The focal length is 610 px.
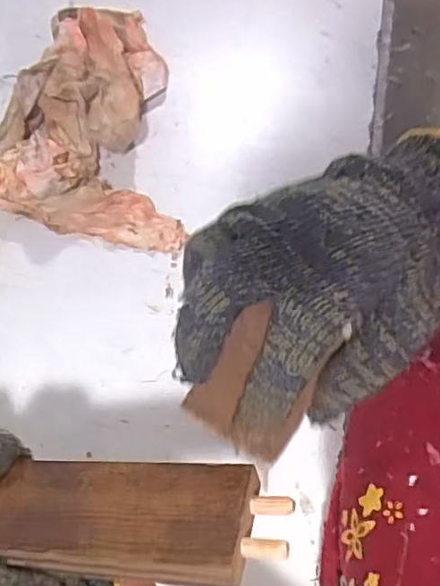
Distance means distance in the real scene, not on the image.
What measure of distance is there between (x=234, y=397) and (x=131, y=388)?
212 mm

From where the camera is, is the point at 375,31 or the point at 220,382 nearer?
the point at 220,382

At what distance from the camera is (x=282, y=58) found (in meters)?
0.624

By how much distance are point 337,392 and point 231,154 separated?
14.03 inches

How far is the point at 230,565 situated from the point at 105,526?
0.061 meters

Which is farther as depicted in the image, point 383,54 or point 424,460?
point 383,54

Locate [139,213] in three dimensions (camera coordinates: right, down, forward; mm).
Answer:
(-69, -65, 527)

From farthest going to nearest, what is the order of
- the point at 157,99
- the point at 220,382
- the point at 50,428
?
the point at 157,99 → the point at 50,428 → the point at 220,382

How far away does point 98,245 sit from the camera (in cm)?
52.0

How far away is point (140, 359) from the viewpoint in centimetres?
47.8

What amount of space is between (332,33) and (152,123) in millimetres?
200

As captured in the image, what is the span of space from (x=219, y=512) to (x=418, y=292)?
4.70 inches

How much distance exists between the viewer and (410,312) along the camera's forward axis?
0.254 meters

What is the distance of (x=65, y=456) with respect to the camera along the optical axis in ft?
1.448

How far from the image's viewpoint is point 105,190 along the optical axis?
52.3 centimetres

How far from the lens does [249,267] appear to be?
0.813ft

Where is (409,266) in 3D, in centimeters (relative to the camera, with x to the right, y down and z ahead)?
(7.2, -0.9, 24.7)

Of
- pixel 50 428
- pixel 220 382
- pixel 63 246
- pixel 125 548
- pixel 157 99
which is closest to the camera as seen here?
pixel 125 548

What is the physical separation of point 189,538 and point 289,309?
101 mm

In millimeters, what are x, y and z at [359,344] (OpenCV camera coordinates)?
(58, 22, 261)

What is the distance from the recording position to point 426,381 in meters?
0.273

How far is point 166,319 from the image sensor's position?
493 millimetres

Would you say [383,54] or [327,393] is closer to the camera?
[327,393]
